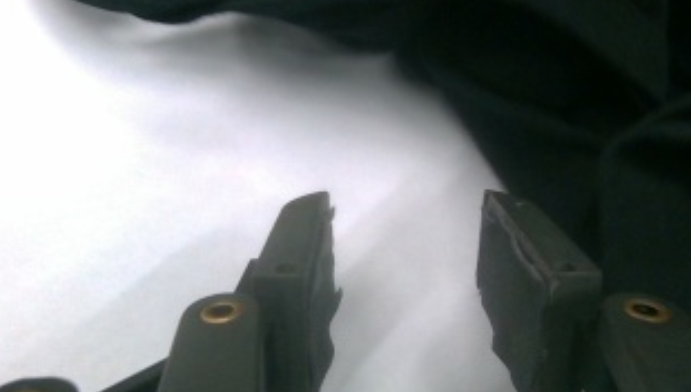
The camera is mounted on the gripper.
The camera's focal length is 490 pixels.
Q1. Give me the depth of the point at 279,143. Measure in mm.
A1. The point at 279,143 sits about 153 mm away.

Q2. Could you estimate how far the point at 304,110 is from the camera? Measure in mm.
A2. Depth: 162 mm.

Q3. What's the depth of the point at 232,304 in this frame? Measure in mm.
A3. Looks like 68 mm.

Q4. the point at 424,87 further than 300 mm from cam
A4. No.

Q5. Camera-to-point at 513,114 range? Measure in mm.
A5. About 139 mm from the camera.

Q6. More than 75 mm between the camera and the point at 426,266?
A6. Yes.

